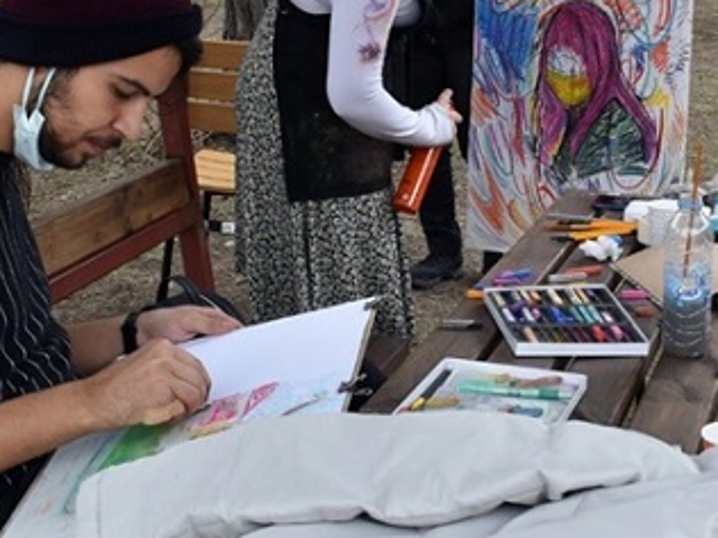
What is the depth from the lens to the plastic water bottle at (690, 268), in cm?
339.3
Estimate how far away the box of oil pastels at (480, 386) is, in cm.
303.5
